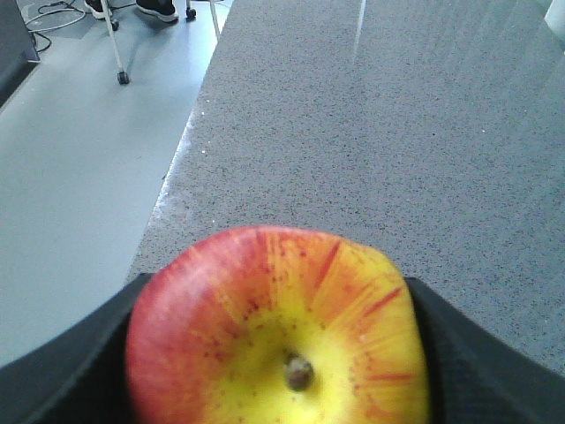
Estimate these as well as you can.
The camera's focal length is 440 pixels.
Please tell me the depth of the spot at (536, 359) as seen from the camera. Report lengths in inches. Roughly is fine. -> 18
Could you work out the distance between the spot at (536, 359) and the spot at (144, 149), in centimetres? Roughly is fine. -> 170
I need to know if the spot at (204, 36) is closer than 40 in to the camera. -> No
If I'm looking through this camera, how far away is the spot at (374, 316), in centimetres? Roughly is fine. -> 9
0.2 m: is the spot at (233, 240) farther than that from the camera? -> No
